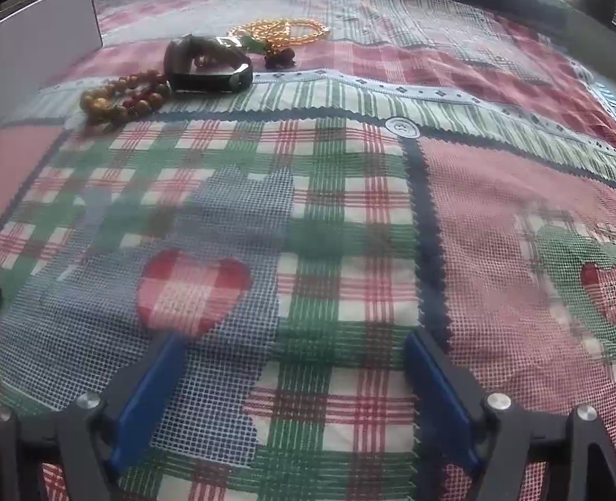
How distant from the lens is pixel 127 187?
164mm

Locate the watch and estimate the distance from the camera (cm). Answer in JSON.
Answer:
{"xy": [206, 66], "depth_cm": 25.3}

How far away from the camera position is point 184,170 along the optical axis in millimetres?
171

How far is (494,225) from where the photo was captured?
0.156m

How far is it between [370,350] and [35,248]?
0.559 feet

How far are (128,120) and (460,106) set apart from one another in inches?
9.89

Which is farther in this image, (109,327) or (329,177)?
(329,177)

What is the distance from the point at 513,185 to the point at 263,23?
31.6cm

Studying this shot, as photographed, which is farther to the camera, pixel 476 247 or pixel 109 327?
pixel 476 247

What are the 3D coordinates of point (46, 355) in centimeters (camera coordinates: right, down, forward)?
(-10.5, 4.4, 10.2)

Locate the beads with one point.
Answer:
(122, 99)

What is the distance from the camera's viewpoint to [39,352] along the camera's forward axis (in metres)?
0.102

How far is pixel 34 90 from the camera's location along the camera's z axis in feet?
0.802

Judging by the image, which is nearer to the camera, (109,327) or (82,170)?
(109,327)

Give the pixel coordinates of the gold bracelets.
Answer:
(282,31)

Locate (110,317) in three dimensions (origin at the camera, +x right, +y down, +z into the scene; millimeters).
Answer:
(-78, 27, 116)

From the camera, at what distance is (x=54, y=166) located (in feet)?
0.579

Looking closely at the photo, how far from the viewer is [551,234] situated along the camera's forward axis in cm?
15.6

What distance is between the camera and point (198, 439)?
9.7cm

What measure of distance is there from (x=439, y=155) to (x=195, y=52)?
202mm
